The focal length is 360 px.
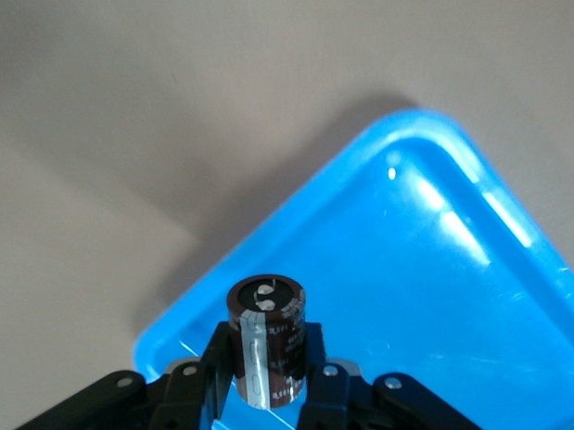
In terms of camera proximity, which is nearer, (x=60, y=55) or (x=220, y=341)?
(x=220, y=341)

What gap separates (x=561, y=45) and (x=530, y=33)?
0.019 m

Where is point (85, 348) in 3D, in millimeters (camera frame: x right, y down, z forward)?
(-158, 105, 280)

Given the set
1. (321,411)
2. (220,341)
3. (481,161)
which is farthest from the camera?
(481,161)

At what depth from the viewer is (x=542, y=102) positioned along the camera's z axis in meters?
0.206

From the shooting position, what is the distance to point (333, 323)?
10.12 inches

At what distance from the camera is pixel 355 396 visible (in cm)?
11.0

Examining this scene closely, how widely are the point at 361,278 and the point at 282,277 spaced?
0.105 meters

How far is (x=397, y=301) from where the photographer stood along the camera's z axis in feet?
0.820

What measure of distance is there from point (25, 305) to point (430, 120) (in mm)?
305

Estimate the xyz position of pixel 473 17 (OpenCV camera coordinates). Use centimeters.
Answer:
(10.1, -10.7, 19.3)

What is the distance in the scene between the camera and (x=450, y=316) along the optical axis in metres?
0.253

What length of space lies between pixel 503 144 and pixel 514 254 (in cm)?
6.9

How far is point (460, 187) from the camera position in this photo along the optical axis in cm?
20.7

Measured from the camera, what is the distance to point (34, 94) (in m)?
0.215

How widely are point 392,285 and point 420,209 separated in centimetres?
5.7

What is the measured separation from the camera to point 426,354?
0.265 metres

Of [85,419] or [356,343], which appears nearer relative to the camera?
[85,419]

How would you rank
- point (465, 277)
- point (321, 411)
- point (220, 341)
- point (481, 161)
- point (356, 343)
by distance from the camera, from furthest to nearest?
point (356, 343) → point (465, 277) → point (481, 161) → point (220, 341) → point (321, 411)

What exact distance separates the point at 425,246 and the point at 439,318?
0.195 feet

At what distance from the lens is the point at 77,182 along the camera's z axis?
0.764ft

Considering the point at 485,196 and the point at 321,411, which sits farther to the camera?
the point at 485,196

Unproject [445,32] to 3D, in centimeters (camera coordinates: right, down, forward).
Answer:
(8.7, -10.0, 19.6)
